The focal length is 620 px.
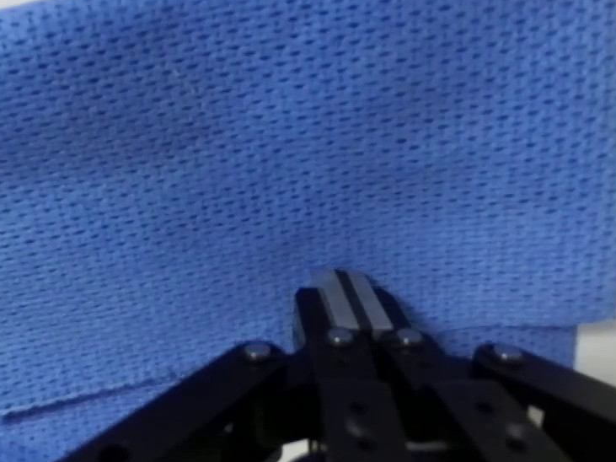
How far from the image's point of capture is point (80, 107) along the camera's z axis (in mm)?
143

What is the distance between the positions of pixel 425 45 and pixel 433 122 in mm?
19

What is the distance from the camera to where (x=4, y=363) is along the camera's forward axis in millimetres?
172

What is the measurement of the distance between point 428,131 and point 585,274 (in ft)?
0.212

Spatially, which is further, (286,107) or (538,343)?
(538,343)

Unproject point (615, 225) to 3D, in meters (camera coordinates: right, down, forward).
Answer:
(0.082, -0.001, 0.178)

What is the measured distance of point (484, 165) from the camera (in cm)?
16.5

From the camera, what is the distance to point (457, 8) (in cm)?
14.8

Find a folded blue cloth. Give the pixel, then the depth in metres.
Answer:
(168, 190), 0.158 metres

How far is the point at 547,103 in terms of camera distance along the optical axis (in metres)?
0.162

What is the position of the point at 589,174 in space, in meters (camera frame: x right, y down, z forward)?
(0.072, -0.015, 0.171)

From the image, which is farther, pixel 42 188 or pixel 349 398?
pixel 42 188

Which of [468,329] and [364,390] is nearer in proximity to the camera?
[364,390]

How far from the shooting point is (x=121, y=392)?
0.604ft

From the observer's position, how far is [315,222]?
167 millimetres

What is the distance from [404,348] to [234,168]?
0.062 metres

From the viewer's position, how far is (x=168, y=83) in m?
0.145

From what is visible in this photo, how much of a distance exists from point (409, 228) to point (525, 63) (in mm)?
49
